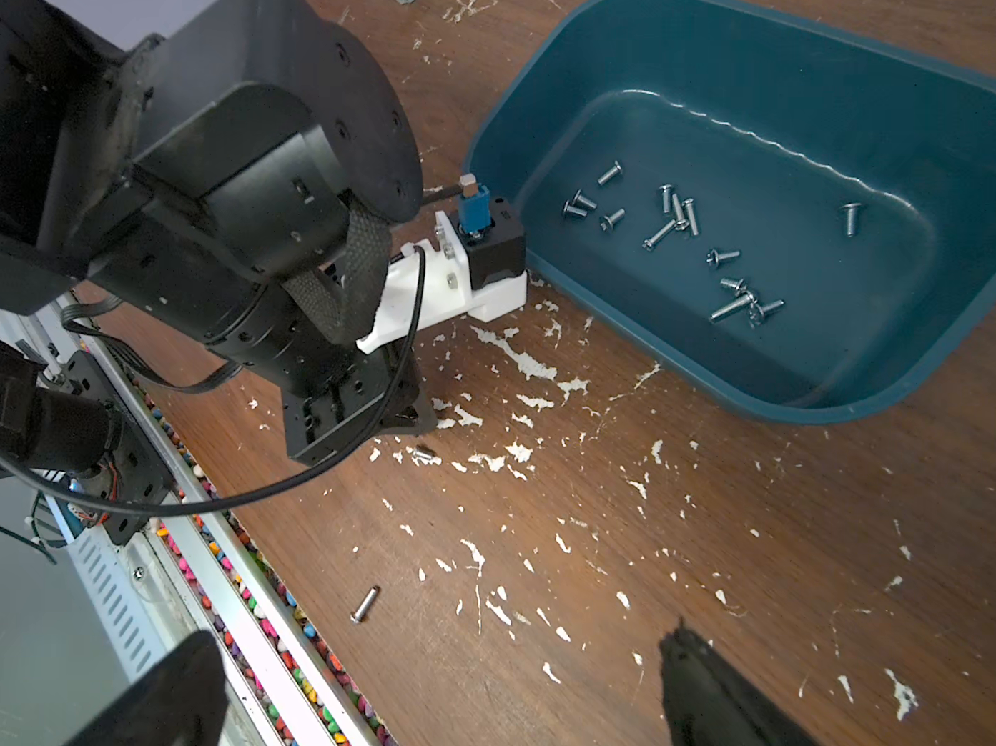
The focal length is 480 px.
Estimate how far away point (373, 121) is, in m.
0.145
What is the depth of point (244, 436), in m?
0.387
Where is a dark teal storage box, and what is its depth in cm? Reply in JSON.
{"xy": [788, 118], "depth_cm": 27.3}
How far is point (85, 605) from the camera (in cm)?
39.9
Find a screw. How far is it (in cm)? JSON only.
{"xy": [745, 300], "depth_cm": 27.3}
